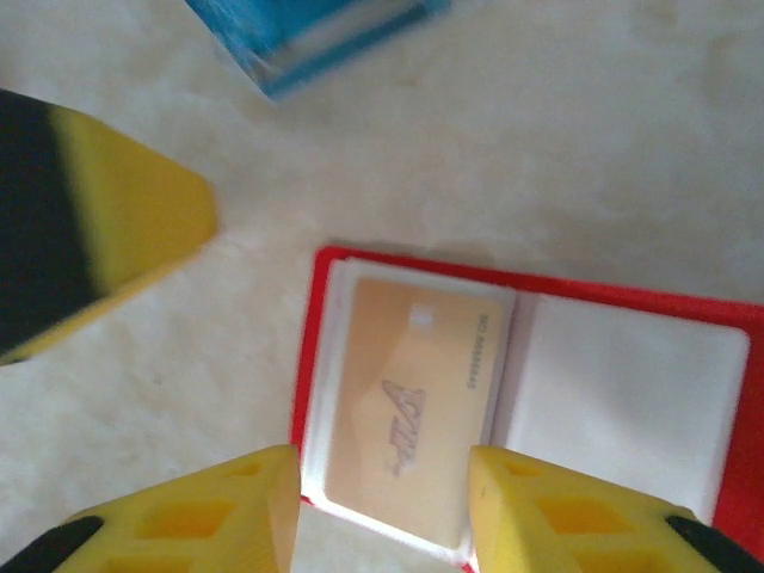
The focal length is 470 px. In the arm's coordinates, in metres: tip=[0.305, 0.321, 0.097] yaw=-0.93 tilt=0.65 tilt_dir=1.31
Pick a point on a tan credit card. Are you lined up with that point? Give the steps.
Tan credit card: at (412, 406)
Going straight down, the gripper lands at: (476, 404)
Error right in the picture ~ -0.023 m
Error up in the picture ~ -0.003 m
Picture right, in the arm's axes = (cos(yaw), sin(yaw)) = (cos(-0.93), sin(-0.93)) = (0.598, -0.802)
Picture up, in the arm's axes = (-sin(yaw), cos(yaw)) = (0.802, 0.598)
Move = error right * picture right + error up * picture up = -0.023 * (0.598, -0.802) + (-0.003) * (0.802, 0.598) = (-0.016, 0.017) m
New position = tip + move = (0.305, 0.321) + (-0.016, 0.017) = (0.289, 0.338) m
Distance to move = sqrt((-0.016)**2 + 0.017**2) = 0.023 m
Lined up (within 0.02 m)? 0.023 >= 0.02, so no
